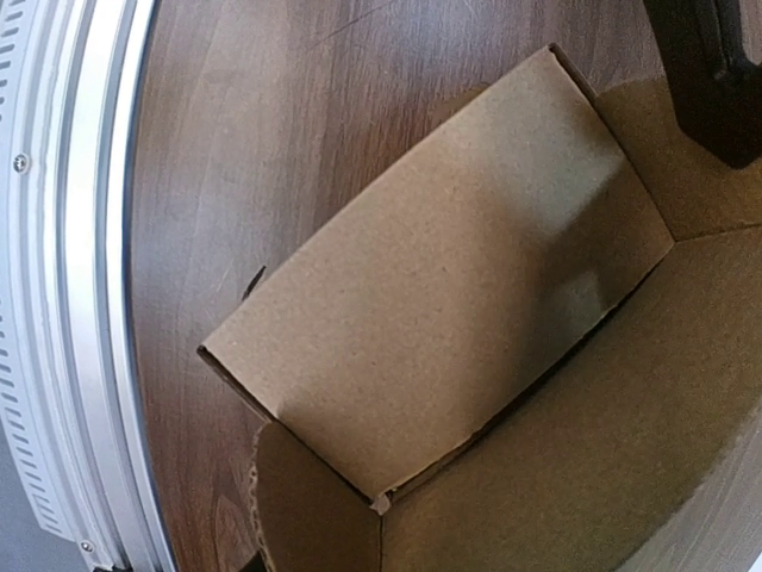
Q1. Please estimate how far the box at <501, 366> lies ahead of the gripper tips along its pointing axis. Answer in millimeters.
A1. 16 mm ahead.

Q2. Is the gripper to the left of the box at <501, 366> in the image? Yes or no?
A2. Yes.

